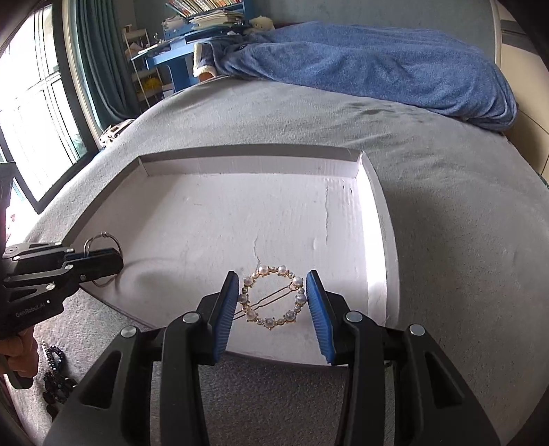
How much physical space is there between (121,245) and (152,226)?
0.134 ft

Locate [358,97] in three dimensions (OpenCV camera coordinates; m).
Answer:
(0.267, -0.395, 0.553)

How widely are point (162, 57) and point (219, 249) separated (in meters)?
1.681

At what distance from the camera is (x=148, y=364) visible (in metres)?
0.059

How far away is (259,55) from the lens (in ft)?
2.223

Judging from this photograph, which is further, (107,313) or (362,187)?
(362,187)

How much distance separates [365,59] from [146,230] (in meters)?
0.833

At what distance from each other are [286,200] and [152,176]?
0.203 meters

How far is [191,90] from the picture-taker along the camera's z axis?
59.0 cm

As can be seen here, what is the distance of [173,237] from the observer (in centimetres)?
18.5

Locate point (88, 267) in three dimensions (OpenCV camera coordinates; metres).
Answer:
(-0.148, 0.035, 0.119)

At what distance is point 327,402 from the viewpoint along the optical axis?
0.088m

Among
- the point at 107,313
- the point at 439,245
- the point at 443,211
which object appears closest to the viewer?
the point at 107,313

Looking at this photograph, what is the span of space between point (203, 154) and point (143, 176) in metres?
0.111

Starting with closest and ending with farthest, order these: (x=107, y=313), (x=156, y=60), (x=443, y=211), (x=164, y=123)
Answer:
1. (x=107, y=313)
2. (x=443, y=211)
3. (x=164, y=123)
4. (x=156, y=60)

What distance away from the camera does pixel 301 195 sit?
20.6 centimetres

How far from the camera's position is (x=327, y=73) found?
0.624 metres

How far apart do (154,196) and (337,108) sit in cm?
40.9

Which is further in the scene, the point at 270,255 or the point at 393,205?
the point at 393,205

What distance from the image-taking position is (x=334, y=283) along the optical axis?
5.54 inches

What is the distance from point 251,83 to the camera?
0.714 meters

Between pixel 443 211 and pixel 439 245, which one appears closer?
pixel 439 245

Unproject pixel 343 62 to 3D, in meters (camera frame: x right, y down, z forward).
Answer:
(0.254, -0.583, 0.581)
